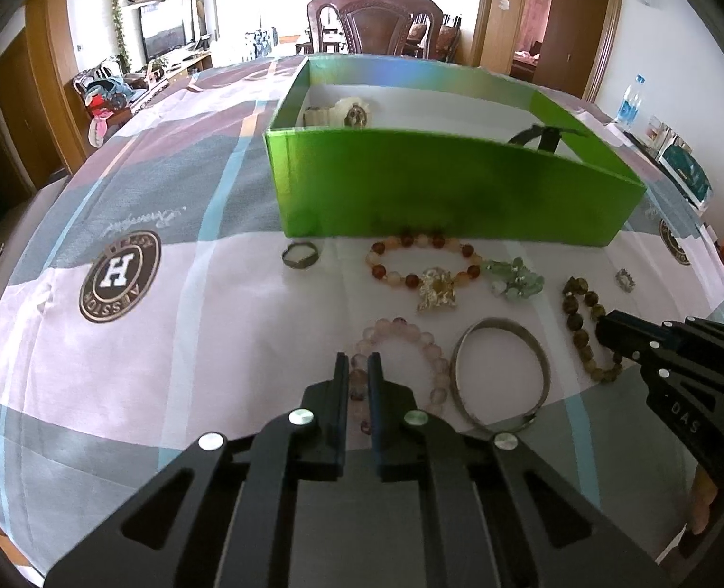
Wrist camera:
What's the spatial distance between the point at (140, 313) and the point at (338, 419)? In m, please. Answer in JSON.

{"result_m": 0.144}

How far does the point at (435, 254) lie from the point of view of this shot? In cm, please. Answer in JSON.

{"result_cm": 17.6}

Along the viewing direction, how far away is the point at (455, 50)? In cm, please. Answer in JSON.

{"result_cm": 170.8}

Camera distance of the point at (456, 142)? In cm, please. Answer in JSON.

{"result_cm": 12.2}

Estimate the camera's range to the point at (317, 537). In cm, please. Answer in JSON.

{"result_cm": 8.9}

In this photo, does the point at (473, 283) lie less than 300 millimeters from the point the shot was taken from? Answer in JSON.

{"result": true}

